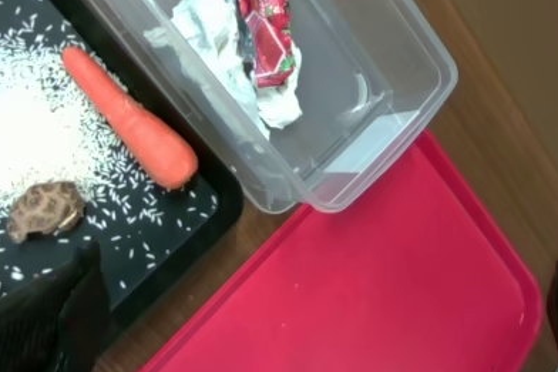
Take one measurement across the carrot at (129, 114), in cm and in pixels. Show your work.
Actual size ≈ 13.2 cm
Opposite edges: (72, 47), (187, 182)
Apparent size = √((187 − 72)² + (182 − 47)²) = 177 px
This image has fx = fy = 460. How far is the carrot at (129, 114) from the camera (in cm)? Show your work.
Depth = focal length × actual size ÷ apparent size = 460 × 13.2 ÷ 177 = 34.3 cm
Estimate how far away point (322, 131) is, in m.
0.45
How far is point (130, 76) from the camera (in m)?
0.36
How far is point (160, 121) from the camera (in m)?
0.35
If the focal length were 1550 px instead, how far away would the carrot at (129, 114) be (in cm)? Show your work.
Depth = focal length × actual size ÷ apparent size = 1550 × 13.2 ÷ 177 = 115.6 cm
